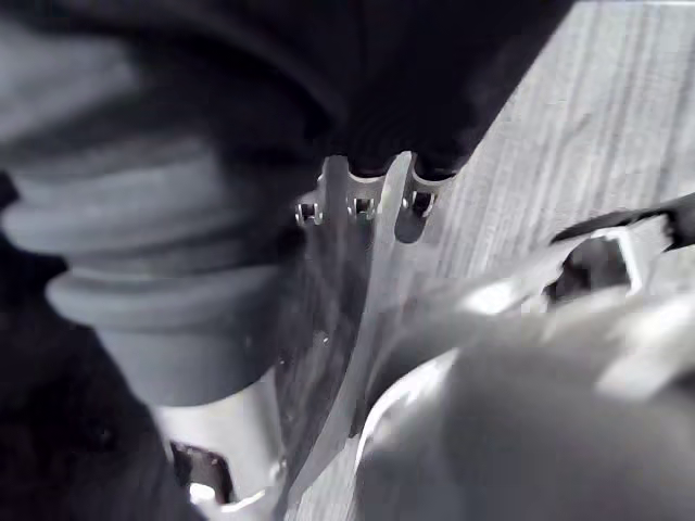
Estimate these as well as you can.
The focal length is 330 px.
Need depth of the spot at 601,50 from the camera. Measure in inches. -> 19.3 inches
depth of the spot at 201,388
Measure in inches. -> 2.7 inches
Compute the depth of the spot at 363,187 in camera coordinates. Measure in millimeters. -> 143 millimeters
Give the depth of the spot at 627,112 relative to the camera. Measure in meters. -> 0.479 meters
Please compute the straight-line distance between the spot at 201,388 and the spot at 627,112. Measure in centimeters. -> 66.9 centimeters
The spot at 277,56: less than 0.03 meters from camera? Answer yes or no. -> no
